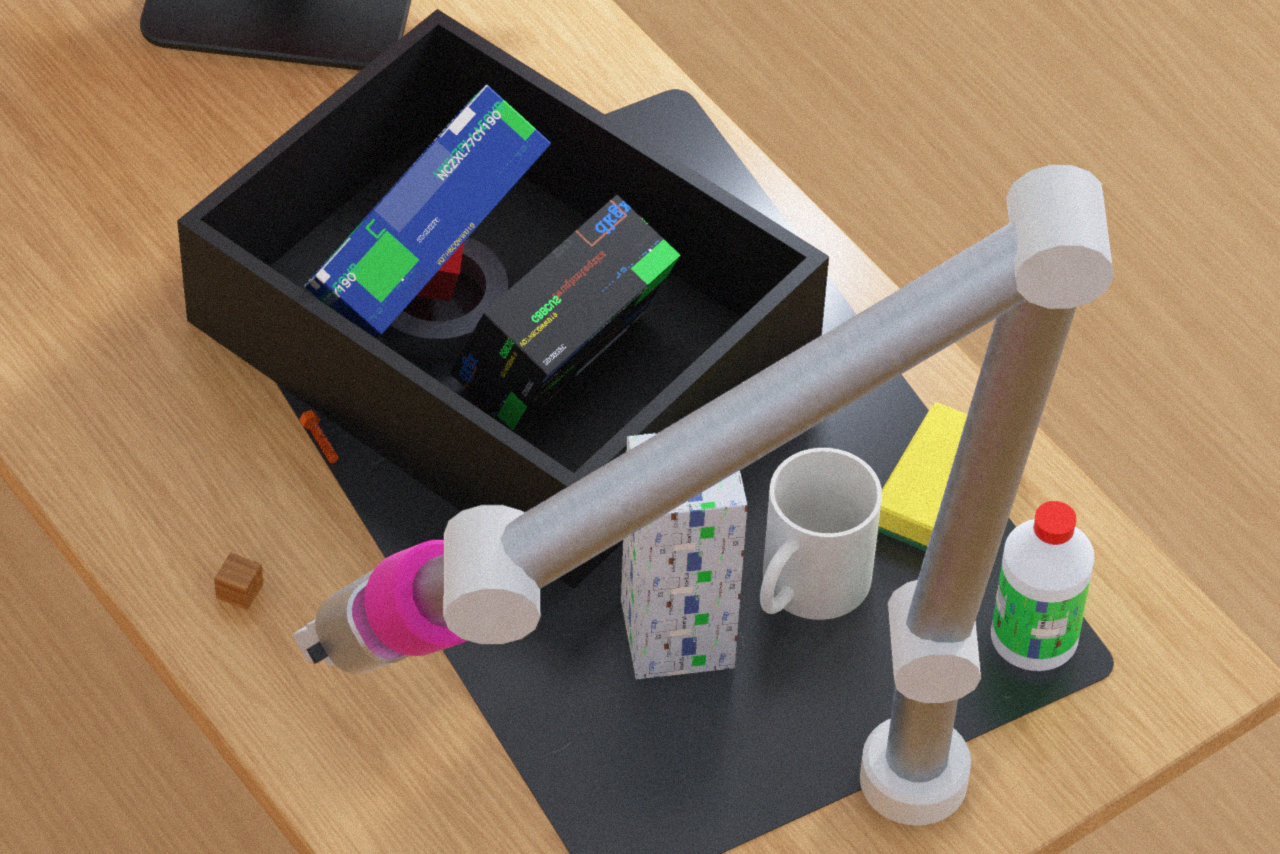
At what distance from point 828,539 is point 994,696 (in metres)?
0.175

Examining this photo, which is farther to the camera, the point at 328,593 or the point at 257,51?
the point at 257,51

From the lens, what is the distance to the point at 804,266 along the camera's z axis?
2.993m

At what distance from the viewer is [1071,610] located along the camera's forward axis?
2.861 meters

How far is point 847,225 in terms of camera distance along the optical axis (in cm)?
428.9

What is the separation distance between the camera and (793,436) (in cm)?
240.5

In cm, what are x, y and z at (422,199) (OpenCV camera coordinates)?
(-16.5, -17.3, 298.3)

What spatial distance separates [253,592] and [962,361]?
0.594 metres

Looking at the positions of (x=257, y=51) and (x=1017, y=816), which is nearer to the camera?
(x=1017, y=816)

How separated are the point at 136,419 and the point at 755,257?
1.625 ft

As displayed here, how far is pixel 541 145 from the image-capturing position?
3.006 m

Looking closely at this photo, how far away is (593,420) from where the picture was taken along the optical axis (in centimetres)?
304.5

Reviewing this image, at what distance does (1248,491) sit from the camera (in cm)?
407.5

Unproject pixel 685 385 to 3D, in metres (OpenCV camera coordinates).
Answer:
(0.034, -0.031, 2.918)

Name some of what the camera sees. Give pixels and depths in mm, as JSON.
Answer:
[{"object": "mug", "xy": [820, 534], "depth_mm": 2856}, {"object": "cube", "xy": [238, 581], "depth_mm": 2914}]

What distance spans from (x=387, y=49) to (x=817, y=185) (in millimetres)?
1265

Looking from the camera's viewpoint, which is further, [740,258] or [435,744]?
[740,258]

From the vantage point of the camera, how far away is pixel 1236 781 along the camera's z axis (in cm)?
385.1
